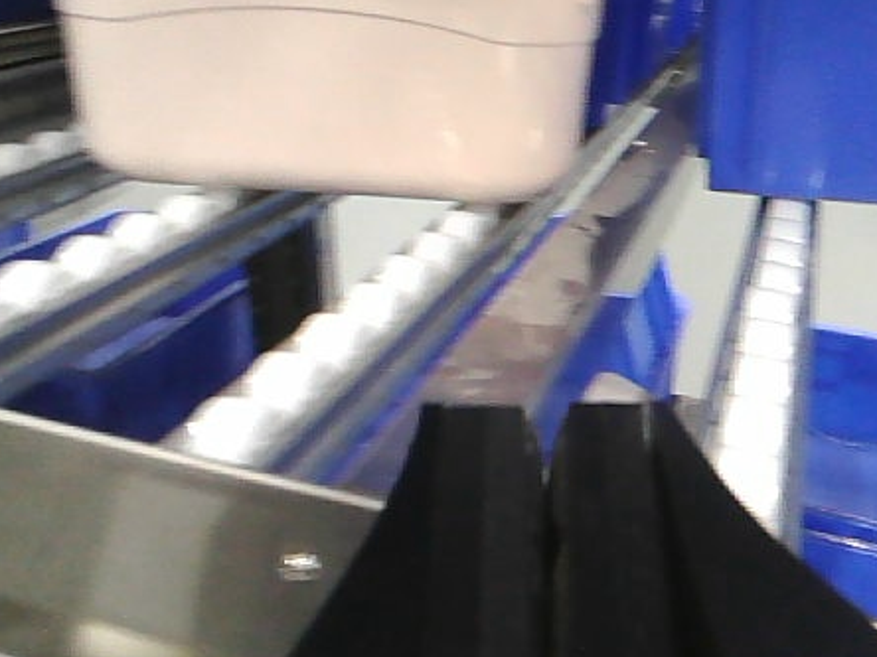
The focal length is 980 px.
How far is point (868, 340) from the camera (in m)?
1.16
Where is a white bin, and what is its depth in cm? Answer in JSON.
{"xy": [376, 48], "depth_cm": 49.9}
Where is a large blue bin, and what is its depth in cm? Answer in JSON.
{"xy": [644, 20], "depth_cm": 77.0}
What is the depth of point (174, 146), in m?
0.53
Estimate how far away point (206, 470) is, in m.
0.27
